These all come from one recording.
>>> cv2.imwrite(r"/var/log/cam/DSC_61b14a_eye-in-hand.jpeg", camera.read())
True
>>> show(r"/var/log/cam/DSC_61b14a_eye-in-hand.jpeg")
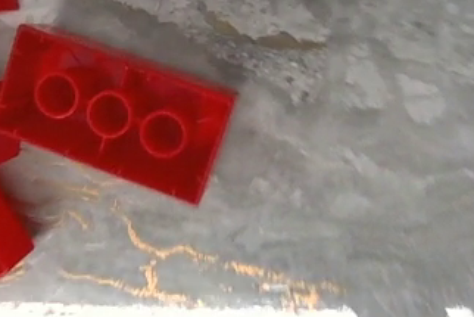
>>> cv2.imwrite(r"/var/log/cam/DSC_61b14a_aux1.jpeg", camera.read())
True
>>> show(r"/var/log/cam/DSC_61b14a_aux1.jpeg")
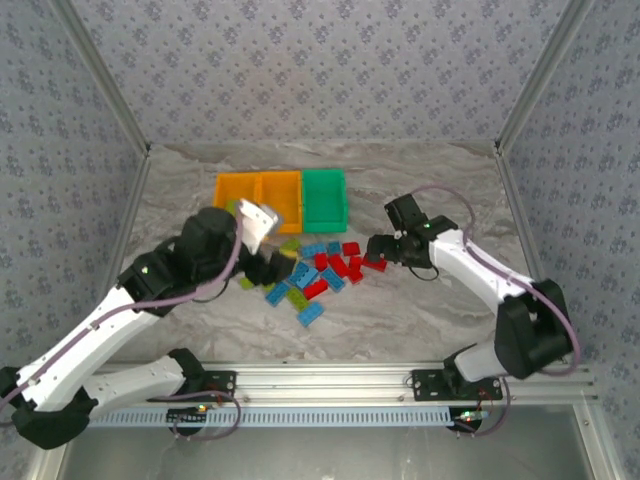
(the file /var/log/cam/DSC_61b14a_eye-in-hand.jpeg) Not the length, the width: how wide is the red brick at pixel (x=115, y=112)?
3.3cm

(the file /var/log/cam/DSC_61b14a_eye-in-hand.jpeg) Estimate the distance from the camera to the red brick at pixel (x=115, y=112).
16.4cm

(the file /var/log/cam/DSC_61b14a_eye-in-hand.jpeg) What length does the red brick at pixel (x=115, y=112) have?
6.3cm

